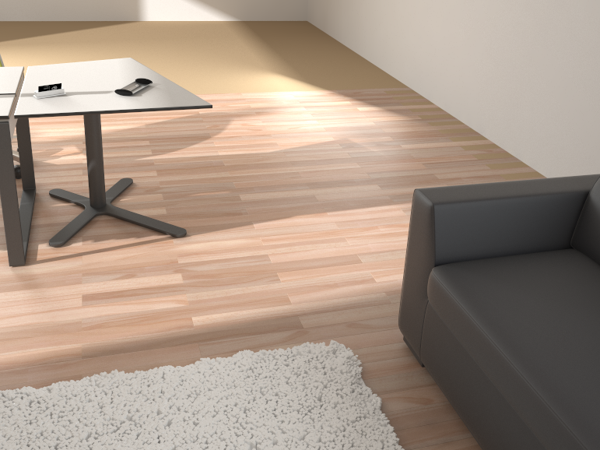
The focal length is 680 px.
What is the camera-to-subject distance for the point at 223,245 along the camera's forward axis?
331cm

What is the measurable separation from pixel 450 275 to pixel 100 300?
145cm

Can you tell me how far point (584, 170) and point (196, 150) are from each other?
2.37 meters

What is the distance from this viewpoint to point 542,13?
4122 mm

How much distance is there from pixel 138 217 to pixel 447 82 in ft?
9.66

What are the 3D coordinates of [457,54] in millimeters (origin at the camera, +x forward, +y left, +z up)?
(5151, -1216, 1312)

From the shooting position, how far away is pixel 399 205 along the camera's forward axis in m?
3.81

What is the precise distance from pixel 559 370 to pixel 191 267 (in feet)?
5.76

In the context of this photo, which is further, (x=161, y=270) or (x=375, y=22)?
(x=375, y=22)

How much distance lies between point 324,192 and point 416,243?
1535 millimetres

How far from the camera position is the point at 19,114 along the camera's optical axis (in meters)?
2.78

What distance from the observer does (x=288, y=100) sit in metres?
5.48

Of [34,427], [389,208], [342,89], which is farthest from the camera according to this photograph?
[342,89]

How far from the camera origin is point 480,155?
458cm

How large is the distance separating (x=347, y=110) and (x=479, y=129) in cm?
103

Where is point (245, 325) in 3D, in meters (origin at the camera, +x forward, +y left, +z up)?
(2.74, 0.21, -0.39)

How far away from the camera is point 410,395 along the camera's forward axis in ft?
7.97

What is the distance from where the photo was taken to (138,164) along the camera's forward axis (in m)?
4.15

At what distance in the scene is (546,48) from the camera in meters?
4.12

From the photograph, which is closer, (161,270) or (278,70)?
(161,270)

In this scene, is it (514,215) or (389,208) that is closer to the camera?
(514,215)

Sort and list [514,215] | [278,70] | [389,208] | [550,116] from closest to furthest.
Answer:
1. [514,215]
2. [389,208]
3. [550,116]
4. [278,70]

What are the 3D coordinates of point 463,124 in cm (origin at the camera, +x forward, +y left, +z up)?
(514, -124, 76)
